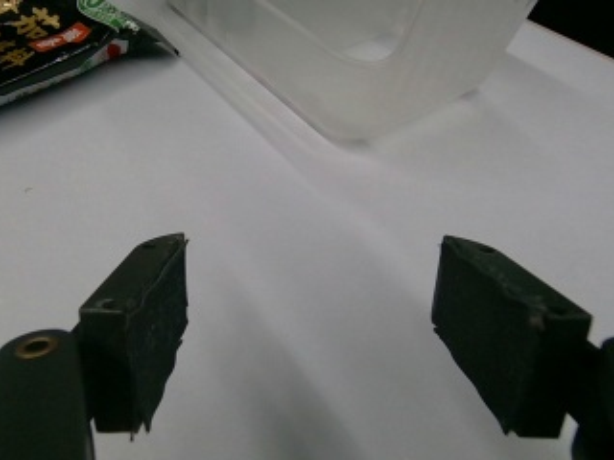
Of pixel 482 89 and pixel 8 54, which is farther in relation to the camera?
pixel 482 89

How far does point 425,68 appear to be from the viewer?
209mm

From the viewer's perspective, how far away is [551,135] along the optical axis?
0.848ft

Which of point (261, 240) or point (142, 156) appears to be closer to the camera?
point (261, 240)

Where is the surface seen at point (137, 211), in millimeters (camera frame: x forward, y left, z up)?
(183, 77, 8)

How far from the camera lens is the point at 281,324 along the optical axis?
6.23 inches

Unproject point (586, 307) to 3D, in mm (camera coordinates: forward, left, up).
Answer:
(183, -115, -32)

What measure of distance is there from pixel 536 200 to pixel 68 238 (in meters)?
0.224

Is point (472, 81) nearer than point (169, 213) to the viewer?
No

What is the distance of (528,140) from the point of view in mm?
252

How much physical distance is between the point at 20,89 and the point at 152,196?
0.330ft

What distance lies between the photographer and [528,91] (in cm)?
28.6

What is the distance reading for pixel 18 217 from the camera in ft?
0.566

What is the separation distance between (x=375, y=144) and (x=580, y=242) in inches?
4.26

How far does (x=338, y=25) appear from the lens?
0.981 feet

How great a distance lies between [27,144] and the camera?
200mm

